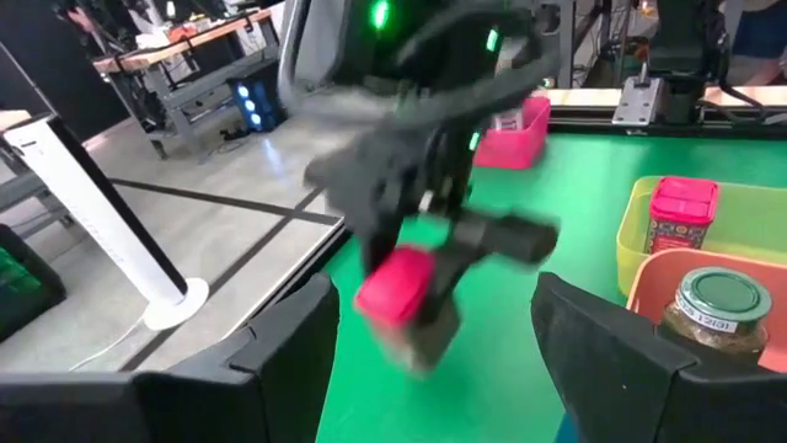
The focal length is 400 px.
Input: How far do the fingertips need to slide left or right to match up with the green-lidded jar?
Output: Right by 18.3 centimetres
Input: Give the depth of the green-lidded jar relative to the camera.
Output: 23.8 centimetres
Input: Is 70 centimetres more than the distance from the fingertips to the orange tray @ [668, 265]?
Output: Yes
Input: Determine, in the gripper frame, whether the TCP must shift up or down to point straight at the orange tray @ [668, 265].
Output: Down
